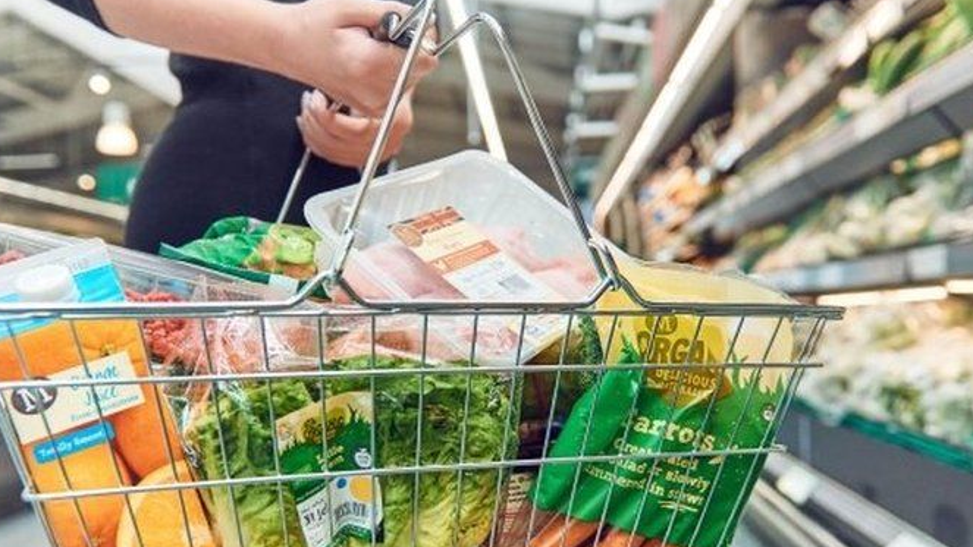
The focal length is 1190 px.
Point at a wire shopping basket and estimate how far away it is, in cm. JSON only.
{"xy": [388, 450], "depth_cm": 57.9}
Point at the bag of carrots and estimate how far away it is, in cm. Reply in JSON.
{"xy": [647, 462], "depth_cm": 60.8}
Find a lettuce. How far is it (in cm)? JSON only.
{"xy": [408, 497], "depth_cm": 58.7}
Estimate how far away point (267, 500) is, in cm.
56.7
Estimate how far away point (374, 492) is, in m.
0.574
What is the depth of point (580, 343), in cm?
60.3
